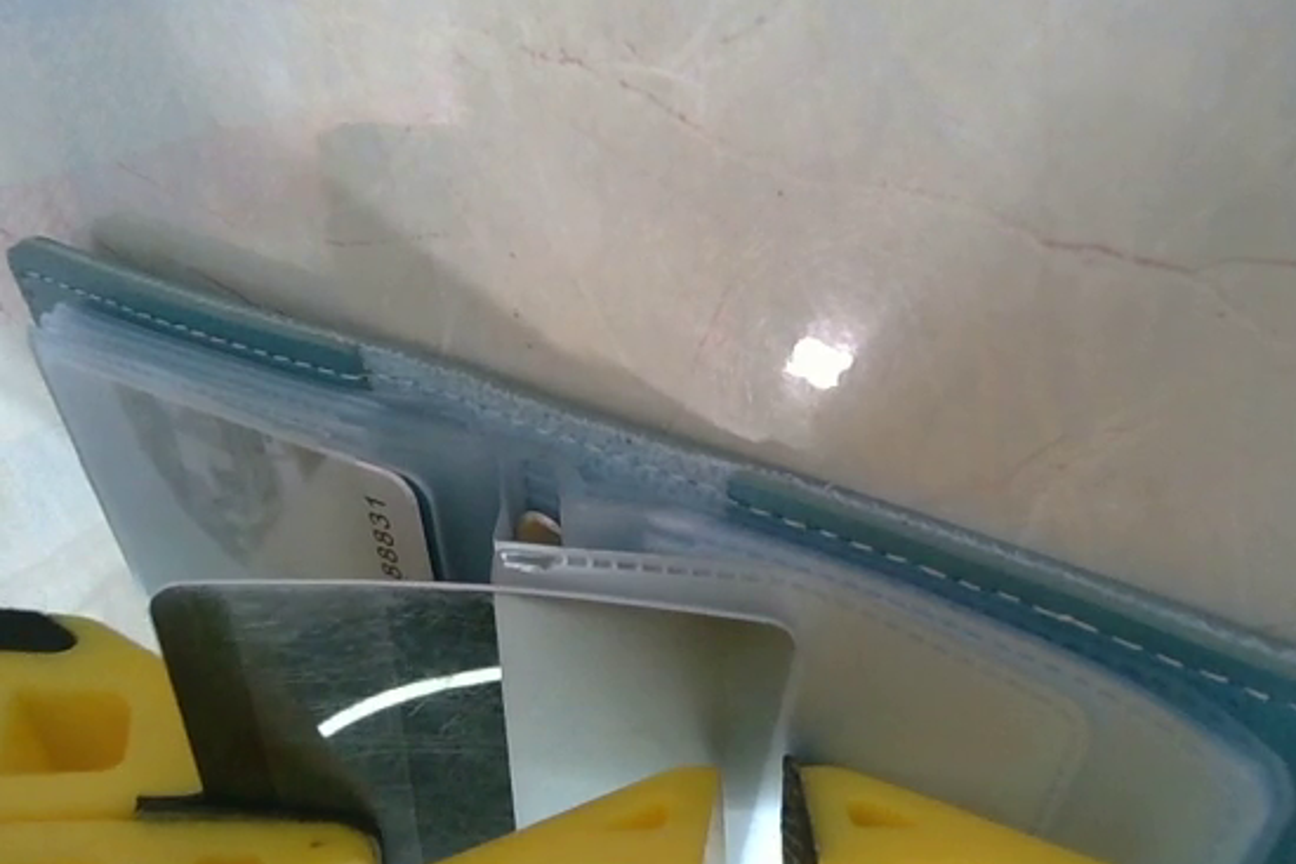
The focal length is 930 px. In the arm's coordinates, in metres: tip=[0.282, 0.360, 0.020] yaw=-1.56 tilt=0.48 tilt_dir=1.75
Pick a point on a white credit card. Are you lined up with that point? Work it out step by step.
White credit card: pixel (274, 507)
Where the gripper would land: (757, 813)
Gap right in the picture: about -0.058 m
Gap up in the picture: about 0.023 m
Picture right, in the arm's axes = (cos(yaw), sin(yaw)) = (cos(-1.56), sin(-1.56)) = (0.011, -1.000)
Picture up, in the arm's axes = (-sin(yaw), cos(yaw)) = (1.000, 0.011)
Move = gap right * picture right + gap up * picture up = -0.058 * (0.011, -1.000) + 0.023 * (1.000, 0.011) = (0.022, 0.058) m
Target = tip + move = (0.282, 0.360) + (0.022, 0.058) = (0.304, 0.418) m
Distance to move = sqrt(0.022^2 + 0.058^2) = 0.062 m
Lined up (within 0.02 m)? 0.062 >= 0.02, so no
